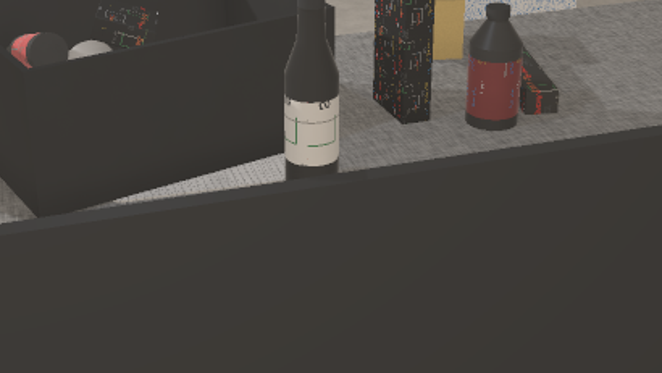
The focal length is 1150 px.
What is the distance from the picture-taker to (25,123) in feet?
3.904

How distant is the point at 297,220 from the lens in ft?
3.231

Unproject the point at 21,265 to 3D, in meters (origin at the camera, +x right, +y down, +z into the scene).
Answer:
(-0.246, 0.063, 0.918)

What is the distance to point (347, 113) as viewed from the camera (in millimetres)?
1496

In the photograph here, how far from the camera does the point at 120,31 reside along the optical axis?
1.323 meters

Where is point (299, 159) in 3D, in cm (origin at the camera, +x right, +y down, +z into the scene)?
(-3.4, -3.0, 125.9)

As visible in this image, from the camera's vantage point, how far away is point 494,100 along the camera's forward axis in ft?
4.693

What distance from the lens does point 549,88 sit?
1.489m

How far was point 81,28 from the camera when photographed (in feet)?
4.743

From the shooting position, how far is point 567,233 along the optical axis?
42.88 inches

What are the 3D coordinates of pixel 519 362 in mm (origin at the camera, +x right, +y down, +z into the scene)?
(183, 171, 1140)

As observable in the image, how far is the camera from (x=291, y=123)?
124.7 centimetres
